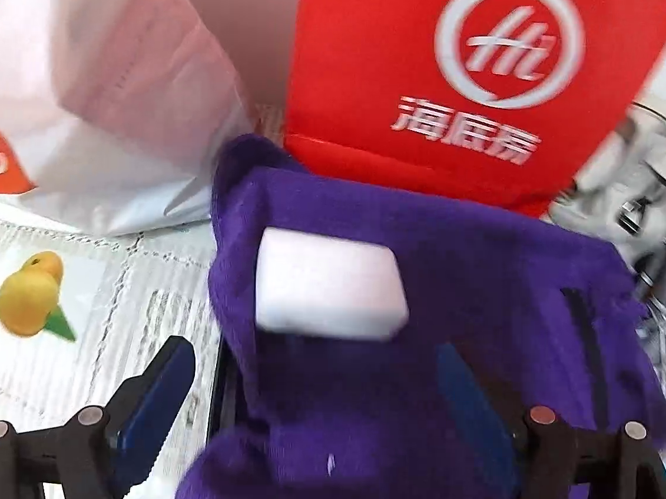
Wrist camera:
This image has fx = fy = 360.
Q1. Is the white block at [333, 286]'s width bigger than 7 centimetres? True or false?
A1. false

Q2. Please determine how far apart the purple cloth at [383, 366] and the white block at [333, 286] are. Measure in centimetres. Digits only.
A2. 6.1

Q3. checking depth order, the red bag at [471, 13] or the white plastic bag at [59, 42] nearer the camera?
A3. white plastic bag

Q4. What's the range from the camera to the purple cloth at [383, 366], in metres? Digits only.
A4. 0.207

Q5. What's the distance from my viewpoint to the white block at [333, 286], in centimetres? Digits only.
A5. 19.2

